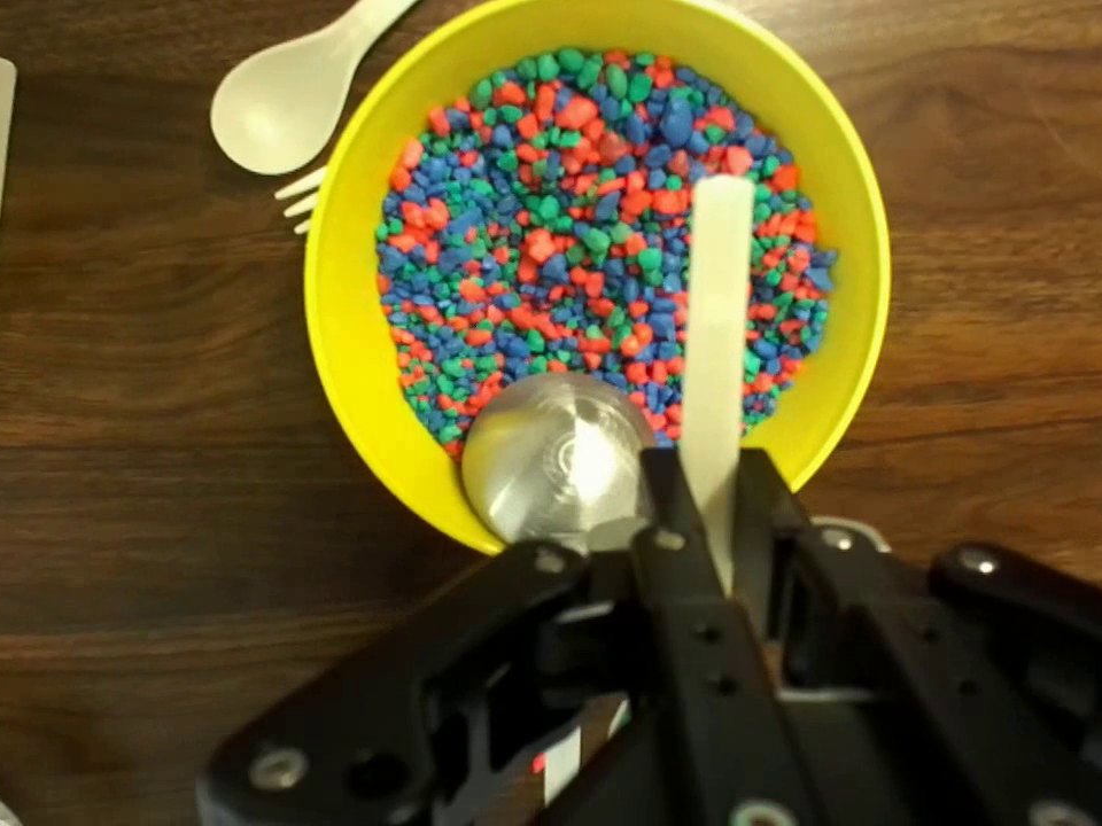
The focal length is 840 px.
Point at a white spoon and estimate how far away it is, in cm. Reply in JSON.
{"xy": [285, 90], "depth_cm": 28.5}
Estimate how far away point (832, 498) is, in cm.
34.4
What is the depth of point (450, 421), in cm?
28.6
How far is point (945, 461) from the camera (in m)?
0.345
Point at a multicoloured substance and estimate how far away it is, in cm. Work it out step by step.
Location: (535, 225)
Edge pixels: (379, 258), (816, 237)
Size in pixels = √((816 − 379)² + (258 − 237)²) = 438 px
Physical size ≈ 14.2 cm
Distance = focal length × physical size ÷ size in pixels = 840 × 14.2 ÷ 438 = 27.2 cm
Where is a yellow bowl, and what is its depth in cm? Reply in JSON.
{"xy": [836, 386], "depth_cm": 26.9}
